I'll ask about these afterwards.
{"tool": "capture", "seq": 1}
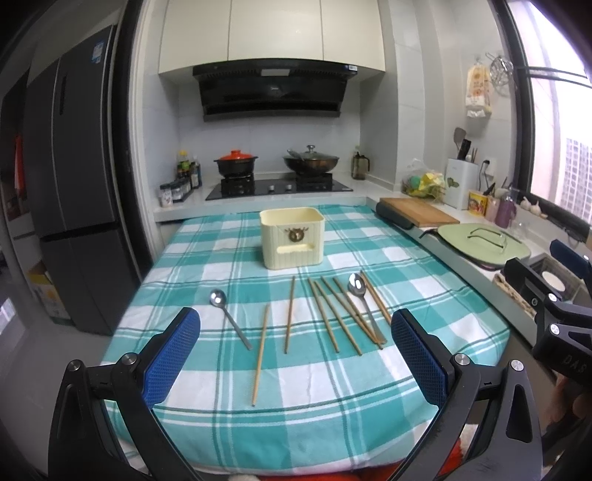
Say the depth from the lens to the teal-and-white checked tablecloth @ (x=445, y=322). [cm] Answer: approx. 37.3 cm
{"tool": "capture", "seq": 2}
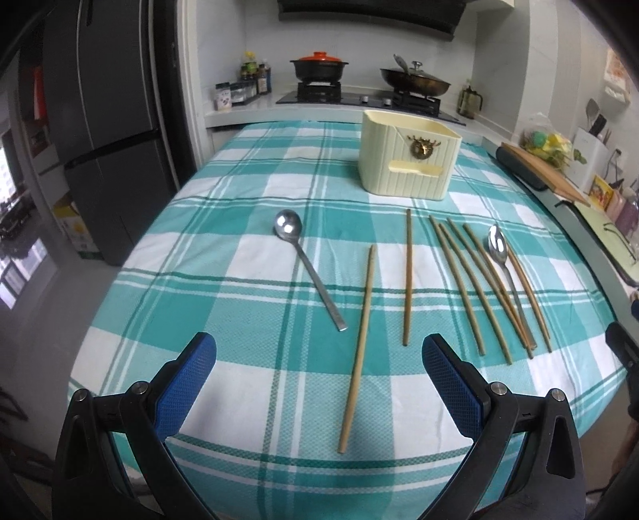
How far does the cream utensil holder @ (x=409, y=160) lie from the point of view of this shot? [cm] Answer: approx. 34.0 cm
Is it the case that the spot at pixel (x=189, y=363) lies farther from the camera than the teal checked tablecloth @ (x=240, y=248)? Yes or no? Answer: no
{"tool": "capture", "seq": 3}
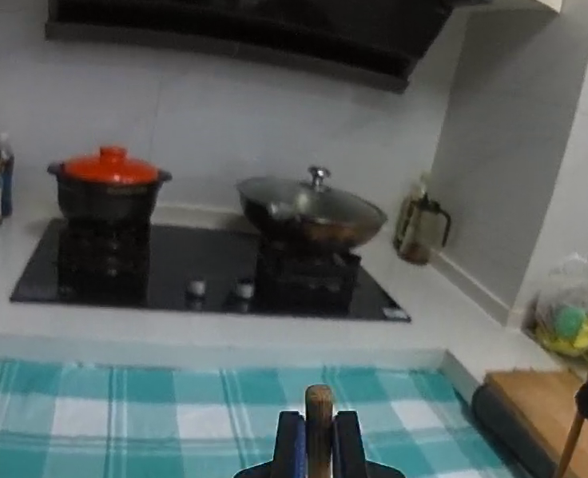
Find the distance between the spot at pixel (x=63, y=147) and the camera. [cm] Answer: approx. 108.4 cm
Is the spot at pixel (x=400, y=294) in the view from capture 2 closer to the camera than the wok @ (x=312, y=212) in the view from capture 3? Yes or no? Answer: yes
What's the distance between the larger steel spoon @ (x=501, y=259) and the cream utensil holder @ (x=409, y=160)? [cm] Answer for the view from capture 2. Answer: approx. 20.4 cm
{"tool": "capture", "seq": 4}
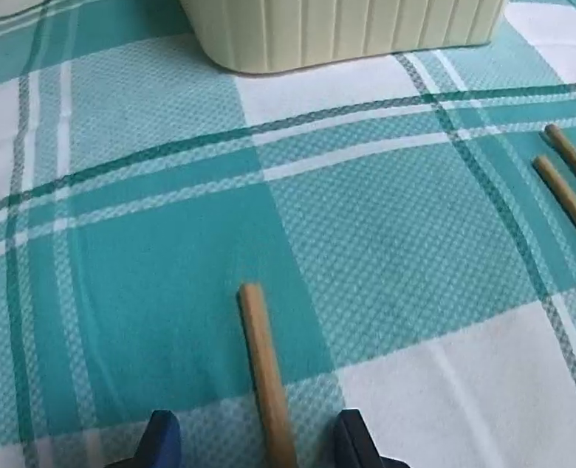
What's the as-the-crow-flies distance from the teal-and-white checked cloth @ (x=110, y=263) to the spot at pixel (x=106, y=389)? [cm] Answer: approx. 4.1 cm
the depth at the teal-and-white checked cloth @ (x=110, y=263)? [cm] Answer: approx. 13.9 cm
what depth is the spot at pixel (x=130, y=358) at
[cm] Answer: approx. 12.3 cm
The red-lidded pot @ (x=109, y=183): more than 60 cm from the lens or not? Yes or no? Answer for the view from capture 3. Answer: yes
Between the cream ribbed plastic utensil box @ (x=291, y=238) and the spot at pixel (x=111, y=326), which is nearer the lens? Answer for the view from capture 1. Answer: the cream ribbed plastic utensil box @ (x=291, y=238)
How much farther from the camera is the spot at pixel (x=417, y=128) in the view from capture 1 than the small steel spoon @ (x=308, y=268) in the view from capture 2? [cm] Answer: 72.8 cm
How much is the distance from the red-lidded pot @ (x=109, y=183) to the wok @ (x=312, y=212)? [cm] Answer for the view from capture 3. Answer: approx. 37.2 cm
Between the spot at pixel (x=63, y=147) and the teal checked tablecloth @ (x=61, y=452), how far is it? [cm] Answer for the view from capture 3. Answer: approx. 79.4 cm
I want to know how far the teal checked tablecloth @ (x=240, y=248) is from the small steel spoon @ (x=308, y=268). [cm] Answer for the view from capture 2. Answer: approx. 9.1 cm
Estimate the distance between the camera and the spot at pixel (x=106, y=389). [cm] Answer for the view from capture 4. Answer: approx. 11.8 cm
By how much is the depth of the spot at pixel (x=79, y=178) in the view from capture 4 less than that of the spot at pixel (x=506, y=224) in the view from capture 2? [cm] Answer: 19.9 cm
